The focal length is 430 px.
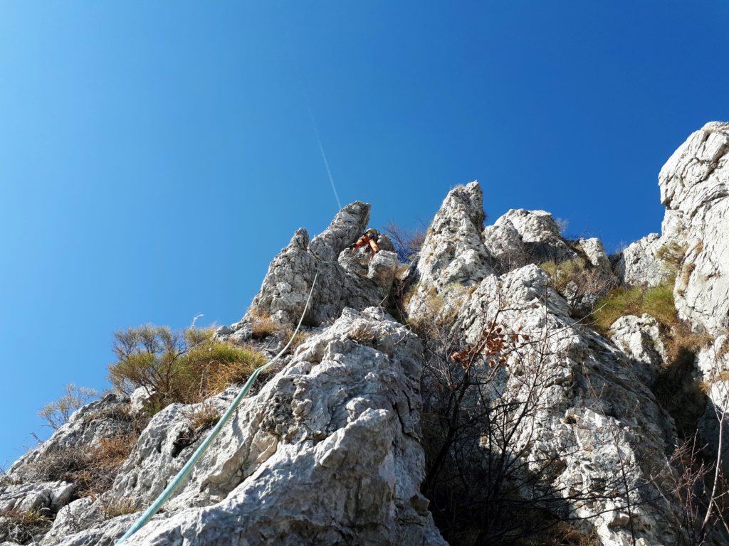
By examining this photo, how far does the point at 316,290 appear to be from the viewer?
13367 mm

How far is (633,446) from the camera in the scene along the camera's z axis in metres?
5.72

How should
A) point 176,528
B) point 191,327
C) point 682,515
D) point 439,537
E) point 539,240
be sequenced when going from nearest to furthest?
point 176,528 < point 439,537 < point 682,515 < point 191,327 < point 539,240

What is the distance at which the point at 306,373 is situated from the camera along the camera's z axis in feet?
16.4

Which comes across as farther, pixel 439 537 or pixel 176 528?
pixel 439 537

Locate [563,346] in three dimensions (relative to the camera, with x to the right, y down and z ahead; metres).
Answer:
(3.28, 1.21, 7.16)

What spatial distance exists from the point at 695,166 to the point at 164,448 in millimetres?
15547

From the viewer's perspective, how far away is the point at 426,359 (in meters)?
7.68

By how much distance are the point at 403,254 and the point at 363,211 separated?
3.35 metres

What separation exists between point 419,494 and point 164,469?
3.07m

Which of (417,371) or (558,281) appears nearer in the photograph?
(417,371)

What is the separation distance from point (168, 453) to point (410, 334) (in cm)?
357

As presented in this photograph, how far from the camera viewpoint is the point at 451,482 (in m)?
5.21

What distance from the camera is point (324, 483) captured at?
3.37m

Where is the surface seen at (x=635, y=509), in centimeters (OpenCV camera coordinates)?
(314, 275, 504)

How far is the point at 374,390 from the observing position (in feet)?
15.2

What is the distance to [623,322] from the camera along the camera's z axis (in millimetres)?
10328

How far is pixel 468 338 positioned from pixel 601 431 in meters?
3.40

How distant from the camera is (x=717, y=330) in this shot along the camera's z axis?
29.0 ft

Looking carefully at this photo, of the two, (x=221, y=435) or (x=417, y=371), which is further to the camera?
(x=417, y=371)

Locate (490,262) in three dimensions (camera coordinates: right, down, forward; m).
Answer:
(4.10, -0.34, 14.19)

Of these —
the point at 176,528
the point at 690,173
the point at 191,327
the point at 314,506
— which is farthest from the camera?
the point at 690,173

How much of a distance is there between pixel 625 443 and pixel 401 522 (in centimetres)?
368
